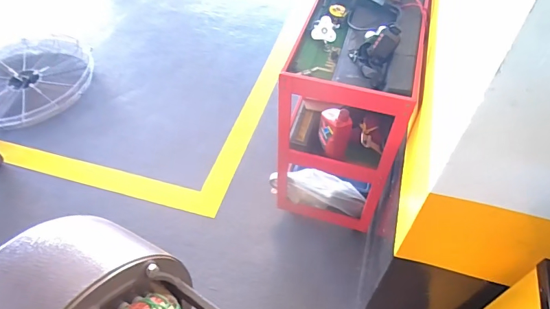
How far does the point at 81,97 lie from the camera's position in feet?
6.391

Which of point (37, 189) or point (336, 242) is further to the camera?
point (37, 189)

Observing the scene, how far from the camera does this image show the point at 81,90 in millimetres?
1949

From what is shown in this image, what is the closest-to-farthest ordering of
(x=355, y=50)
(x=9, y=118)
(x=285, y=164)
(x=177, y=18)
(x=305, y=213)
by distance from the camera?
(x=355, y=50), (x=285, y=164), (x=305, y=213), (x=9, y=118), (x=177, y=18)

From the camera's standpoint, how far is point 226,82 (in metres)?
2.087

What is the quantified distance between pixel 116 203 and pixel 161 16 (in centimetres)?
130.1

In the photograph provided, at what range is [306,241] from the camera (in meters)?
1.512

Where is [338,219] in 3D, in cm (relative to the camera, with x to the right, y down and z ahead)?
(22.5, 23.1, 139.0)

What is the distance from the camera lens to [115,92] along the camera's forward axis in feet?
6.524

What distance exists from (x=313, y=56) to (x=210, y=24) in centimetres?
144.8

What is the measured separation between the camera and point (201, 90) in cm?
204.0

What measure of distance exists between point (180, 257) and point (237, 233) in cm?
24.7

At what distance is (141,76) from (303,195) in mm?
1210

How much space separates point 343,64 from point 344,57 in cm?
3.5

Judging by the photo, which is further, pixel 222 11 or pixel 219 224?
pixel 222 11

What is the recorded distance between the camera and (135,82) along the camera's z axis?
2.049m

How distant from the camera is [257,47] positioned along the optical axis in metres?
2.238

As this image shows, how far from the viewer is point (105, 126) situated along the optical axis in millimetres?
1909

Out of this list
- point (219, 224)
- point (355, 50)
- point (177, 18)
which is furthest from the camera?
point (177, 18)

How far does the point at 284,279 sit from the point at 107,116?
3.896ft

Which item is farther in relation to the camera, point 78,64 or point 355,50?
point 78,64

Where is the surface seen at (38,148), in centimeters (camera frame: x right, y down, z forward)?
(-106.7, -2.6, 176.1)

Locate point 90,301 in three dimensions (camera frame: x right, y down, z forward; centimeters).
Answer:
(-10.4, 8.3, 22.1)
